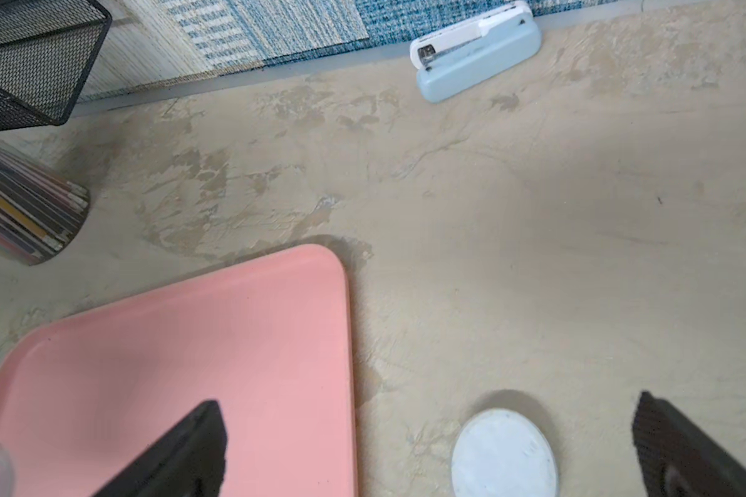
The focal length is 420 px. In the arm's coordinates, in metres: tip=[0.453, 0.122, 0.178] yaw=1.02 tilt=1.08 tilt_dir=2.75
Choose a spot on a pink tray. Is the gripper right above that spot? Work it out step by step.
Pink tray: at (241, 336)
Going straight down, the gripper lands at: (516, 467)
Error right in the image: about -0.188 m
Error up in the image: about 0.076 m
Image right, in the arm's axes = (cos(yaw), sin(yaw)) = (cos(1.02), sin(1.02)) = (0.523, 0.852)
Image up, in the arm's axes = (-sin(yaw), cos(yaw)) = (-0.852, 0.523)
Move = error right * image right + error up * image up = -0.188 * (0.523, 0.852) + 0.076 * (-0.852, 0.523) = (-0.163, -0.120) m
Goal = tip + move = (0.453, 0.122) + (-0.163, -0.120) = (0.290, 0.002) m
Length of the move = sqrt((-0.163)^2 + (-0.120)^2) = 0.202 m
Lined up (within 0.02 m)? 0.202 >= 0.02, so no
